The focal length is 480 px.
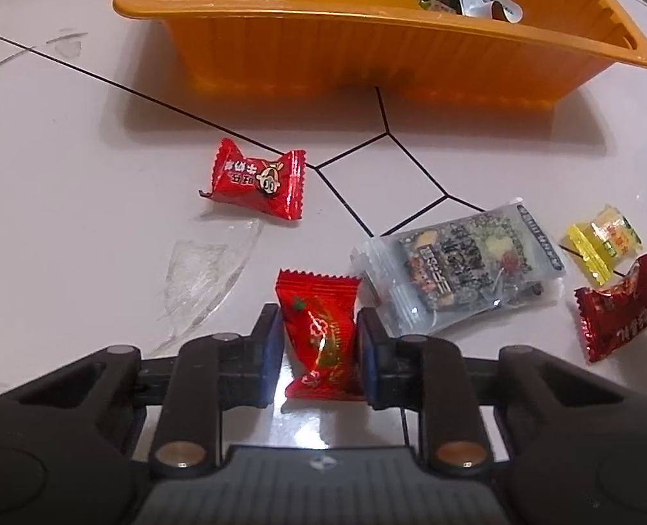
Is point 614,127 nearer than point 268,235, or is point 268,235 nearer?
point 268,235

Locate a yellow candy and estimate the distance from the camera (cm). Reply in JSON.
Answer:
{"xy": [602, 240], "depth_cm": 20.6}

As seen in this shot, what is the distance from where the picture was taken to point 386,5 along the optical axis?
0.948 ft

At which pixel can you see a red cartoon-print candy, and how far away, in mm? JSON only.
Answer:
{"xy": [257, 179], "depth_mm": 191}

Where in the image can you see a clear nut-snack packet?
(463, 269)

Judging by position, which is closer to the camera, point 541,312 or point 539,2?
point 541,312

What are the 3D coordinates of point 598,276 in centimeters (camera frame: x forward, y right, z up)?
(20.5, 13.2, -1.1)

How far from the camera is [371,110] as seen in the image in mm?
242

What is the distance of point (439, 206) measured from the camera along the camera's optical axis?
0.719 ft

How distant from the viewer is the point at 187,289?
0.612 feet

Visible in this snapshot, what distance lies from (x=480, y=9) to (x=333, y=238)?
0.599 feet

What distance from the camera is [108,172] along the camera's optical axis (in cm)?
20.6

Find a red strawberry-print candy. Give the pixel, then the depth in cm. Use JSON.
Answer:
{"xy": [322, 334], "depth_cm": 15.1}

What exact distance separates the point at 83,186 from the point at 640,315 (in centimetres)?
26.6

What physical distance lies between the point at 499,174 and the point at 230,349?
18.2 centimetres

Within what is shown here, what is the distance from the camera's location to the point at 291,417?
169 millimetres

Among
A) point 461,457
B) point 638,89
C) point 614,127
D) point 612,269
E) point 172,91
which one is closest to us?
point 461,457

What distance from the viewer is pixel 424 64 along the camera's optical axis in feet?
0.721

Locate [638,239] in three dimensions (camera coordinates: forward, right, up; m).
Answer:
(0.208, 0.162, 0.007)

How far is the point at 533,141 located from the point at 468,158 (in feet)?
0.158

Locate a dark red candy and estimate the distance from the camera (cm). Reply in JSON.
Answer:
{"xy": [618, 308], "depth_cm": 18.8}

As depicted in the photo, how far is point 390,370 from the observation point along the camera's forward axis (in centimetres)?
10.2
